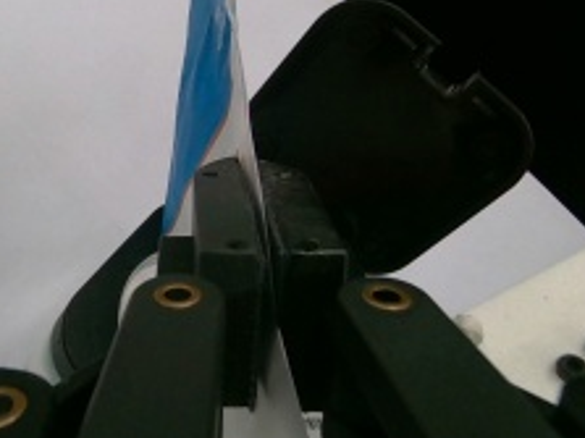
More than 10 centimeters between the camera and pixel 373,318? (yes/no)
No
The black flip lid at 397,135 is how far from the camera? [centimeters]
About 18 centimeters
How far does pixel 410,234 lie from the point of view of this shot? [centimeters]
About 19 centimeters
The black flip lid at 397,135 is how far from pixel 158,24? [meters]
About 0.23 meters
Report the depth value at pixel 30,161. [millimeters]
About 253 millimeters
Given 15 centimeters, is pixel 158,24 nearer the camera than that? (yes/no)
No
